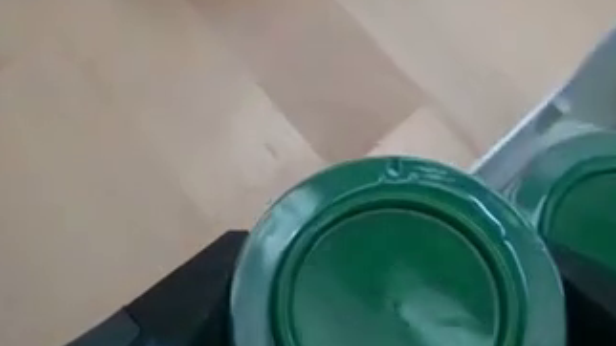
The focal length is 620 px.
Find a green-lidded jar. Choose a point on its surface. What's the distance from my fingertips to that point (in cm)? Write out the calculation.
Where the fingertips would meet: pixel (389, 252), depth ≈ 10.9 cm
Green-lidded jar: pixel (395, 308), depth ≈ 7.8 cm
Forward = object depth - fingertip depth = 7.8 - 10.9 = -3.1 cm
Right of the fingertips ≈ -0.2 cm
Down from the fingertips ≈ 0.2 cm
Total distance = √(forward² + right² + down²) = √((-3.1)² + (-0.2)² + 0.2²) = 3.1 cm
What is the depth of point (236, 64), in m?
0.236
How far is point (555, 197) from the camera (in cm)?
12.1
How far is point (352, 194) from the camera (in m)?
0.084
